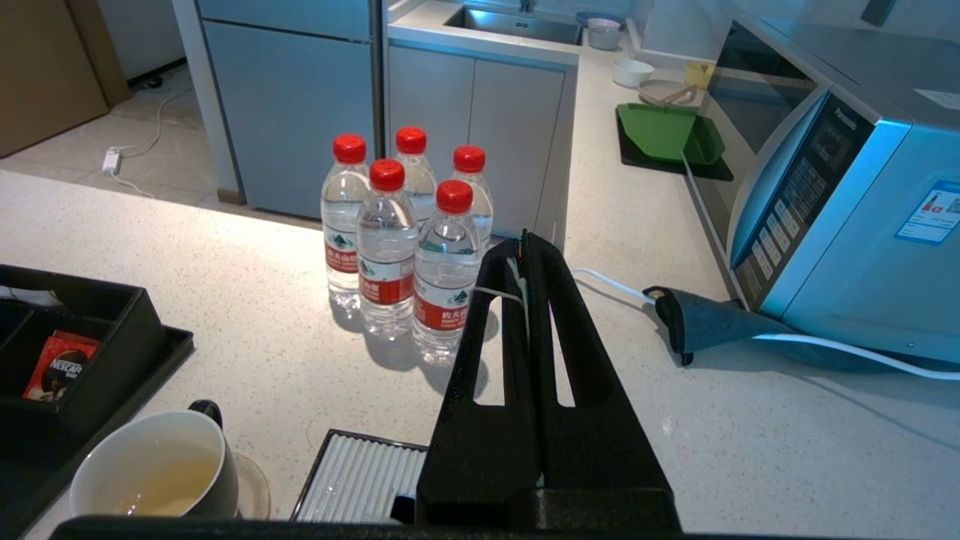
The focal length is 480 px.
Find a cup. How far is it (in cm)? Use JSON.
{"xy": [158, 471], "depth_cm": 35.9}
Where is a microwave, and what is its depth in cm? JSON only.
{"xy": [825, 192], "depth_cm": 47.6}
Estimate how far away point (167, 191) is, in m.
2.055
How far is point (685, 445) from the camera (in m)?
0.477
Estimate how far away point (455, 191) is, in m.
0.417
